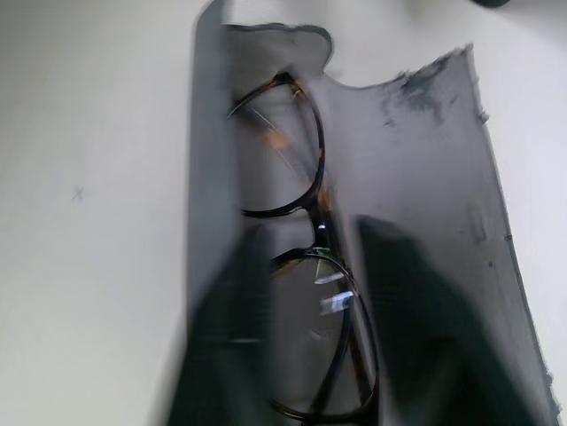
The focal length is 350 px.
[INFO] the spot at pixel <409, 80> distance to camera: 18.3 centimetres
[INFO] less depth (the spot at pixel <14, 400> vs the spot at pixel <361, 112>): the spot at pixel <14, 400>
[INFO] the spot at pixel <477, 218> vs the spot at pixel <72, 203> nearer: the spot at pixel <72, 203>
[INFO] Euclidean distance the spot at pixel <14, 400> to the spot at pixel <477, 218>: 18.2 centimetres
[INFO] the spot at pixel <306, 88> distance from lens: 15.6 centimetres
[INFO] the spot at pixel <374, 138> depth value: 15.9 centimetres
